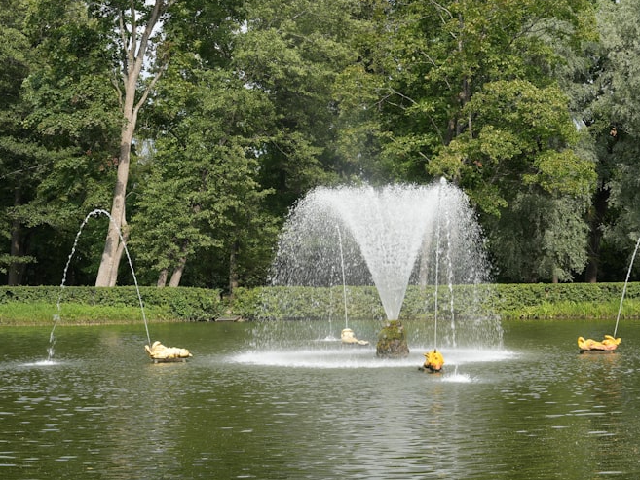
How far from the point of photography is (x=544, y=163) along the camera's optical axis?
50177mm

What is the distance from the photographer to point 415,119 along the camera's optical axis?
54.8 meters

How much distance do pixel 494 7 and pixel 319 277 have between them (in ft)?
56.5

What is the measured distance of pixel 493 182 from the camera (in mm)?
53455

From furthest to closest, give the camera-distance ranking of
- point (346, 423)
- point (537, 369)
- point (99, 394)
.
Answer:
point (537, 369)
point (99, 394)
point (346, 423)

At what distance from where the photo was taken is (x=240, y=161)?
54.8 meters

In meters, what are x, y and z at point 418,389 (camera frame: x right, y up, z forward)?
(1.91, -2.92, 21.07)

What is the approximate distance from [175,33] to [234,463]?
153ft

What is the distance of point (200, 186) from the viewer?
2196 inches

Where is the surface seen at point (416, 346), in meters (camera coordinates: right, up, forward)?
(2.95, -3.25, 33.22)

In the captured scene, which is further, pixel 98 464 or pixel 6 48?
pixel 6 48

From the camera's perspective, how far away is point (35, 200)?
204 ft

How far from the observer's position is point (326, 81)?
5948 cm

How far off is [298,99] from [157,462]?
158 ft

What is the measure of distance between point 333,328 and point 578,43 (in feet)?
63.5

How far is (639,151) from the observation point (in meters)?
55.3

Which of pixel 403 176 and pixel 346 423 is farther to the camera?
pixel 403 176

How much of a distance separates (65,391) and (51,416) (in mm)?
3561

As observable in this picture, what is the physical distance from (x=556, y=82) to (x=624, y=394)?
113ft

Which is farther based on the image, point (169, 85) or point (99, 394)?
point (169, 85)

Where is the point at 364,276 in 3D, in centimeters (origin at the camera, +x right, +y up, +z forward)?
(234, -189, 5684)

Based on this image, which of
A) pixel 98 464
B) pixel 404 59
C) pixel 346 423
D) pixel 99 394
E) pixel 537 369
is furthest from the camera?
pixel 404 59

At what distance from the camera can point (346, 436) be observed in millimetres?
15357
